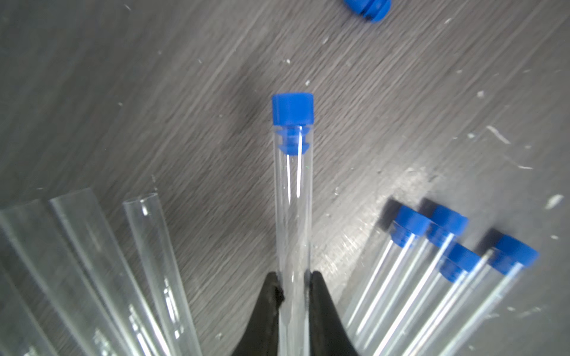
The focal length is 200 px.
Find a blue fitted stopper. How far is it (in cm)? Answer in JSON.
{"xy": [462, 260], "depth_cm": 11.4}
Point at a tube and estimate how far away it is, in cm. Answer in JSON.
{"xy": [143, 209], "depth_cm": 11.5}
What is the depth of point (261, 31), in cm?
10.2
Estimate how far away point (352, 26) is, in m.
0.102
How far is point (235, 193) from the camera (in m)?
0.115
